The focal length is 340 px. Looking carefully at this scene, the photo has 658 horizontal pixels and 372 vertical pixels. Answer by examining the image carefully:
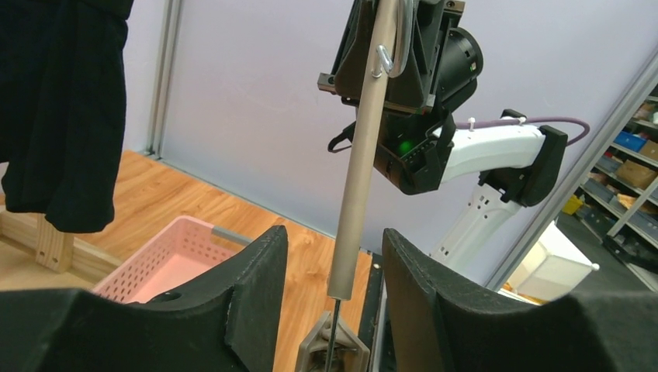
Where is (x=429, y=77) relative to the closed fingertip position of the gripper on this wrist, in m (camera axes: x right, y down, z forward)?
(0.062, -0.091, 0.066)

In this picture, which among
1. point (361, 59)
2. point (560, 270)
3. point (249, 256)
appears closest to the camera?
point (249, 256)

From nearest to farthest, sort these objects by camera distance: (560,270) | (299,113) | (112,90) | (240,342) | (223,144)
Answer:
(240,342)
(112,90)
(299,113)
(223,144)
(560,270)

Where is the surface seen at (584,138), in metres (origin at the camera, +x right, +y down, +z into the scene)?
(0.545, -0.111, 0.722)

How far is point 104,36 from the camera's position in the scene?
0.746 ft

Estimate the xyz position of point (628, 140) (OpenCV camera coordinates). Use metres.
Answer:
(4.017, -0.667, 4.521)

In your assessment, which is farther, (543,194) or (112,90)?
(543,194)

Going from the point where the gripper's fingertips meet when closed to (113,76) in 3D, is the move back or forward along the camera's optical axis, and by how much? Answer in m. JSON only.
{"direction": "forward", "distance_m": 0.089}

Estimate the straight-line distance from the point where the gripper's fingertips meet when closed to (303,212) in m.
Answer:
0.814

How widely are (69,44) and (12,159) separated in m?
0.164

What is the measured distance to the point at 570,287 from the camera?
6.164ft

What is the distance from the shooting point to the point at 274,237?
0.125 metres

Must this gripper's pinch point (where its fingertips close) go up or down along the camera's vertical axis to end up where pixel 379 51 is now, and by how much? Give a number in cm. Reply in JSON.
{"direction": "up", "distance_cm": 7.6}

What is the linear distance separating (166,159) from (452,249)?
0.831 metres

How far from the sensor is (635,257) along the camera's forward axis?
12.800 ft

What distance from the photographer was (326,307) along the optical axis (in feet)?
2.131

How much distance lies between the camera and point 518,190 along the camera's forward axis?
0.480 metres

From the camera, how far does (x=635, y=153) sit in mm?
4332

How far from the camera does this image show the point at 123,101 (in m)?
0.250

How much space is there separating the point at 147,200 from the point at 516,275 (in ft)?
6.277

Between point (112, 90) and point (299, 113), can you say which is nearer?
point (112, 90)

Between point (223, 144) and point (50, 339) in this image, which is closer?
point (50, 339)

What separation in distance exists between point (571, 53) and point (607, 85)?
0.339 feet

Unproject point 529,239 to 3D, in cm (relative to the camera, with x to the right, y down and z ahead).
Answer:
(47.8, 12.2, 81.6)

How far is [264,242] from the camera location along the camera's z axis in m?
0.120

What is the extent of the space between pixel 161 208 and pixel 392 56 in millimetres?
716

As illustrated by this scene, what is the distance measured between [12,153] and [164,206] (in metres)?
0.425
